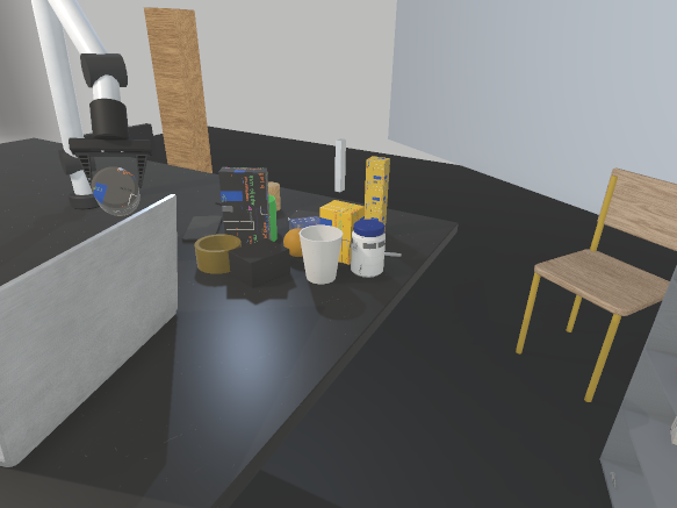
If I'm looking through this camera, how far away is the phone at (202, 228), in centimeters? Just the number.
116.4
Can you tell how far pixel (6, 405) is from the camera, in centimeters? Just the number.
50.6
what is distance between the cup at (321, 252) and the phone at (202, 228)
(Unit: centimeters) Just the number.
40.1
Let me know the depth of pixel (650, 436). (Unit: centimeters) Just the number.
138.5
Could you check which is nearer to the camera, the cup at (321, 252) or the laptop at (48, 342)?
laptop
